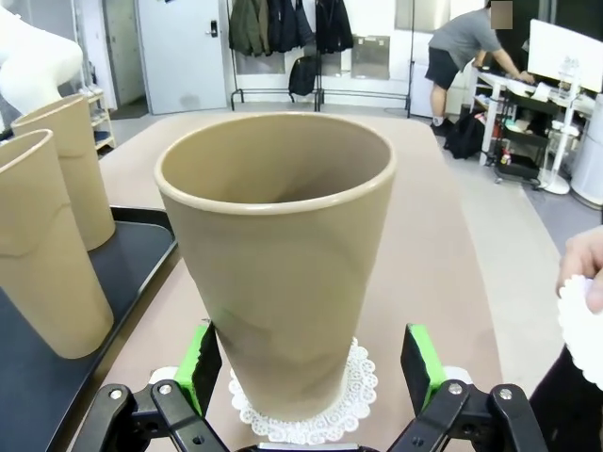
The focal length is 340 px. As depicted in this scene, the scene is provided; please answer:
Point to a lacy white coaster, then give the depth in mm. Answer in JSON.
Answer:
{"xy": [356, 384], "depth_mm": 208}

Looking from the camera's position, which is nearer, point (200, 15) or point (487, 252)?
point (487, 252)

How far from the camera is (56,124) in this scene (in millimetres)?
236

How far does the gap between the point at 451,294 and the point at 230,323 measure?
0.693 feet

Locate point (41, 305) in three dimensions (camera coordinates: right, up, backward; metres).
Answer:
(-0.172, -0.045, -0.176)

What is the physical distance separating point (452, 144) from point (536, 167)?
0.740 metres

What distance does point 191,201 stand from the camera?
0.090 meters

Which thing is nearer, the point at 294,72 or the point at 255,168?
the point at 255,168

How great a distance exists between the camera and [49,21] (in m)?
2.050

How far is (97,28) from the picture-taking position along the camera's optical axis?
3374 mm

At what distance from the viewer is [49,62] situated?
47.8cm

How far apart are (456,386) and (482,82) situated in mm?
3313

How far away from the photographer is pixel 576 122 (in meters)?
2.010

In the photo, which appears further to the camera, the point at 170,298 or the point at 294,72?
the point at 294,72

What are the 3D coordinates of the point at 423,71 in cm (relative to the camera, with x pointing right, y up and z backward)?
(128.1, 176.4, -317.9)

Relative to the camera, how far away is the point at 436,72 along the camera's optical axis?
98.35 inches

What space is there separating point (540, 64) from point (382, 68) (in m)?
1.907

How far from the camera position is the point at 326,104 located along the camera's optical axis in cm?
372.6
